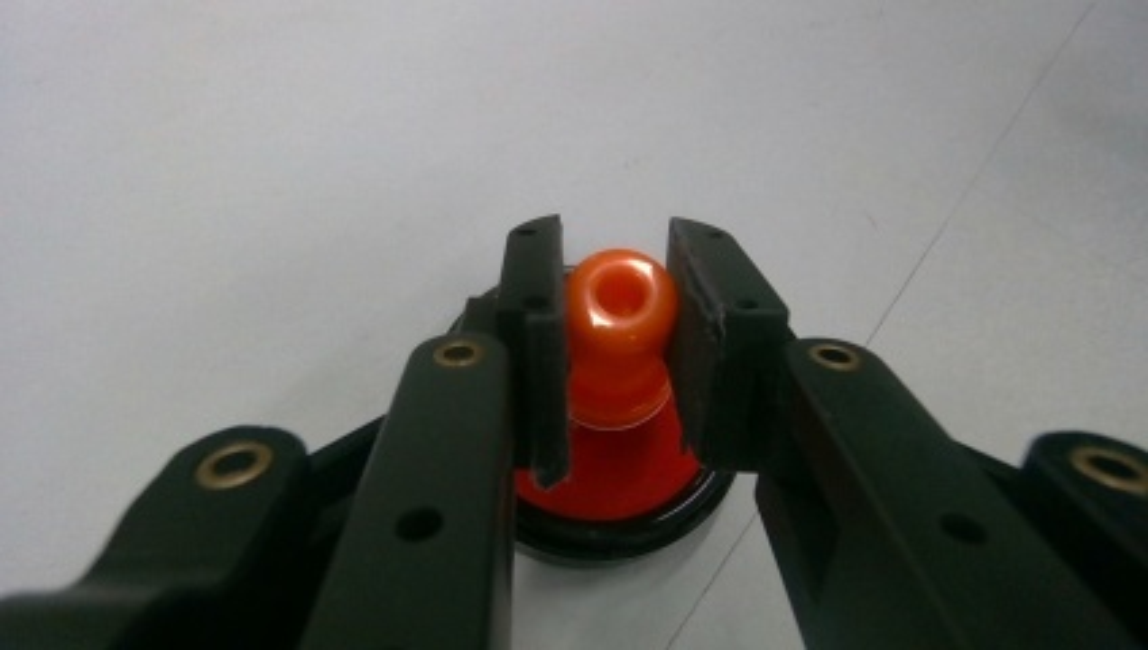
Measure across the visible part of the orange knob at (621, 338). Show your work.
Physical span: about 3.2 cm
Edge pixels: (621, 250), (621, 426)
Span in the image = 426 - 250 = 176 px
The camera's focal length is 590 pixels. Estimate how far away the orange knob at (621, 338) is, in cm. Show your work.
Distance = focal length * physical span / span in the image = 590 * 3.2 / 176 = 10.7 cm
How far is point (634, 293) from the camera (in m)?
0.101
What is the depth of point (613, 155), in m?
0.184
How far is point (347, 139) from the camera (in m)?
0.173
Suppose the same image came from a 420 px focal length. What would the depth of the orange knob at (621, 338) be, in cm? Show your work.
Distance = focal length * physical span / span in the image = 420 * 3.2 / 176 = 7.6 cm
